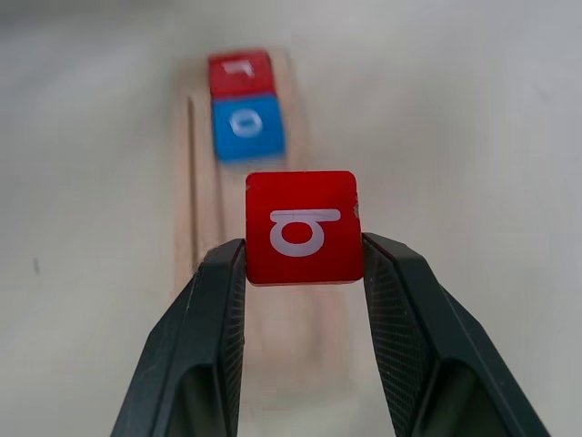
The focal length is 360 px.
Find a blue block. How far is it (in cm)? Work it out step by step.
Pixel: (247, 123)
Opposite edges: (214, 131), (282, 124)
Span in pixels = √((282 − 214)² + (131 − 124)²) = 68 px
Actual span ≈ 3.3 cm
Distance = focal length × actual span / span in pixels = 360 × 3.3 / 68 = 17.5 cm
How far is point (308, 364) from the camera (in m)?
0.130
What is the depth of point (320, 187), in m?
0.106
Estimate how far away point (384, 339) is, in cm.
8.1
